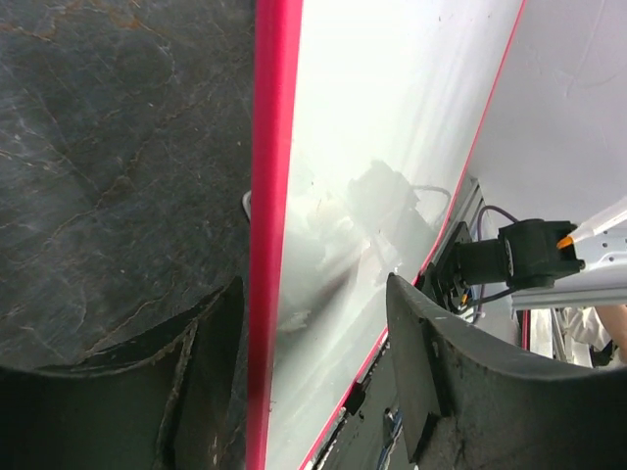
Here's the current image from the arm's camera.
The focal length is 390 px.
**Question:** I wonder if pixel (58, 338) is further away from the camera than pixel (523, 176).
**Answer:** no

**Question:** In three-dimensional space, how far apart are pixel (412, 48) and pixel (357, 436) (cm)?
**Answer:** approx 28.6 centimeters

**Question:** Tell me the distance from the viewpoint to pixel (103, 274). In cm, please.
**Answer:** Pixel (103, 274) sits about 17.3 centimeters away.

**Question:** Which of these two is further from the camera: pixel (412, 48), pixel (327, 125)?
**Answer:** Pixel (412, 48), it's more distant.

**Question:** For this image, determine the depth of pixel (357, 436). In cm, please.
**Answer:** Depth: 30.5 centimeters.

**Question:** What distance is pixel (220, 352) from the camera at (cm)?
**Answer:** It's roughly 11.0 centimeters from the lens.

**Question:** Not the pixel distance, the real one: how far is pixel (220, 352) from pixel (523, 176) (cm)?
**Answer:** Estimated: 79.6 centimeters.

